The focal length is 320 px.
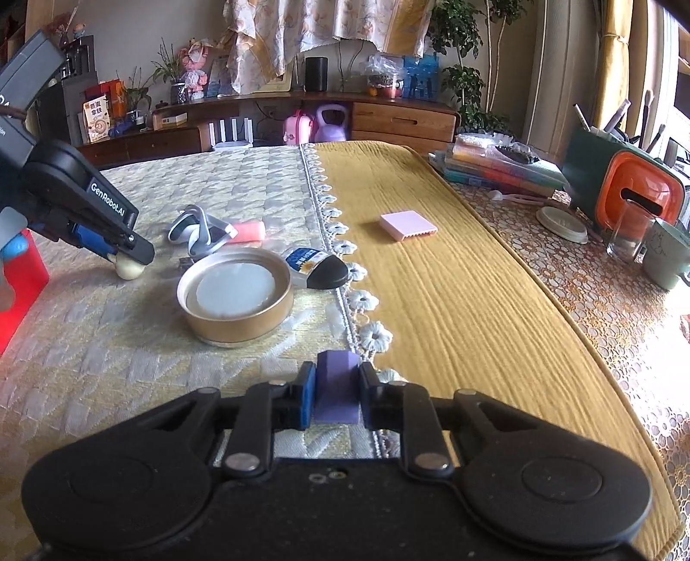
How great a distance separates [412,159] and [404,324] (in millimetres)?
366

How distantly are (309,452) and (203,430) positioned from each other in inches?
3.16

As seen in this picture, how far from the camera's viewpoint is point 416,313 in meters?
0.215

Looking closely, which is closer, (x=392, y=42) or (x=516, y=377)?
(x=516, y=377)

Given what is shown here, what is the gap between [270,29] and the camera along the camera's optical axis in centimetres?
124.5

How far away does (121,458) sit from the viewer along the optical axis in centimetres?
4.9

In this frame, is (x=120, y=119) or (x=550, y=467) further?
(x=120, y=119)

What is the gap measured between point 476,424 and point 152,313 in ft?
0.708

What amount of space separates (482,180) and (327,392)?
428 mm

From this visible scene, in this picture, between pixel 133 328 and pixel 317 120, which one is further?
pixel 317 120

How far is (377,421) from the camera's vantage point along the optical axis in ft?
0.318

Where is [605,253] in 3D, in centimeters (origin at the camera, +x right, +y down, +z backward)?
(35.6, -5.5, -31.7)

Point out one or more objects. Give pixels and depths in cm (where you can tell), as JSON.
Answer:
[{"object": "round gold tin", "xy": [235, 296], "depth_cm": 19.2}, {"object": "orange-green box", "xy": [634, 194]}, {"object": "glass", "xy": [625, 235]}, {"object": "small bottle", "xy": [317, 266], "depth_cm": 22.7}, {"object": "mug", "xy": [666, 259]}, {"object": "purple block", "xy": [337, 389], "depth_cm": 12.3}]

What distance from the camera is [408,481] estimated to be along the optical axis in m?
0.052

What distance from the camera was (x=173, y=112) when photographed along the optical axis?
149.2 centimetres

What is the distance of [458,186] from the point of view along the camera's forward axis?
424mm

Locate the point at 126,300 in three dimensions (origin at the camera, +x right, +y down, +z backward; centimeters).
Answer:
(-16.6, 0.4, -21.2)

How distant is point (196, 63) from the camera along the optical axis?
1418 millimetres
